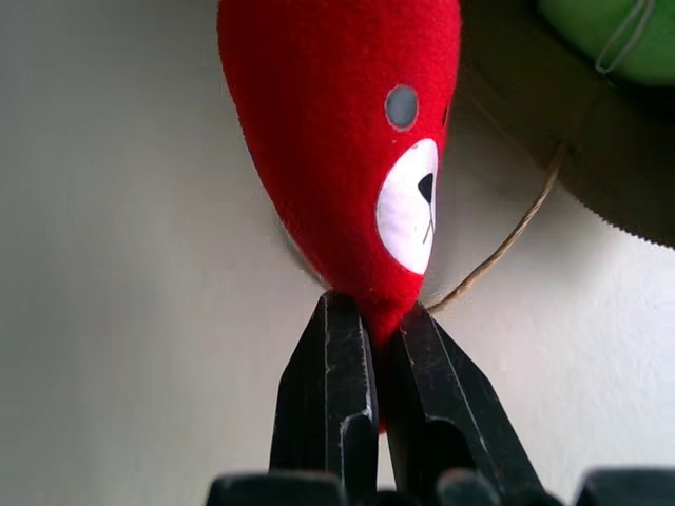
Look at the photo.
### closer to camera: the point at <662, 414> or the point at <457, 411>?
That's the point at <457, 411>.

### Depth to the point at <617, 333>, please. Round it.
About 15 centimeters from the camera.

### How far from the camera would you say the red chili toy at <348, 159> is? Round it.
Depth: 6 centimeters.

### Range to the point at <368, 306>? Round it.
It's roughly 7 centimeters from the lens.

### Distance, the point at <420, 122> to the point at <662, 414>? Round it.
The distance is about 15 centimeters.

